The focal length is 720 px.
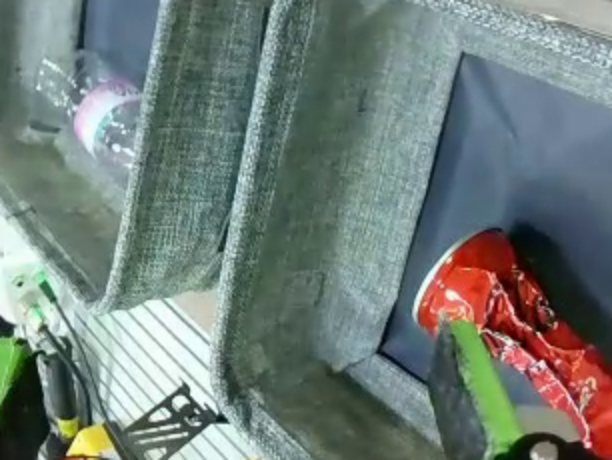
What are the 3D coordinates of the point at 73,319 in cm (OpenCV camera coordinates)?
(-30.9, 12.4, 93.6)

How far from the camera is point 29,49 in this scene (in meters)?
0.542

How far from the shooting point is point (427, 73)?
31.3 centimetres

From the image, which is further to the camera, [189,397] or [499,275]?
[189,397]

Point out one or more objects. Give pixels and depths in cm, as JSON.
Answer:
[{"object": "Can basket", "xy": [375, 43], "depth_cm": 31.6}]

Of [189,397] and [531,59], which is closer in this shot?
[531,59]

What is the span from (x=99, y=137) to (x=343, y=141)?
190mm

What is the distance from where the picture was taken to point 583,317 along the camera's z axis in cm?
28.9

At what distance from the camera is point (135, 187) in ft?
1.089

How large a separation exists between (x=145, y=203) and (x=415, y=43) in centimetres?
14.6

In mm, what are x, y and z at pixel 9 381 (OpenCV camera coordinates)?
(-50, 27, 115)

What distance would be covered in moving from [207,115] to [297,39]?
0.267 feet

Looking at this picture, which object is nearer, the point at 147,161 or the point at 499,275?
the point at 499,275

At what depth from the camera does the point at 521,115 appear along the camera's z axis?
290 millimetres

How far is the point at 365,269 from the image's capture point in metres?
0.365

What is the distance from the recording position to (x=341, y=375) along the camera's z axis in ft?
1.276

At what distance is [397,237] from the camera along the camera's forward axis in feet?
1.146

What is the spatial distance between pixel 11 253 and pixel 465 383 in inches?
34.74
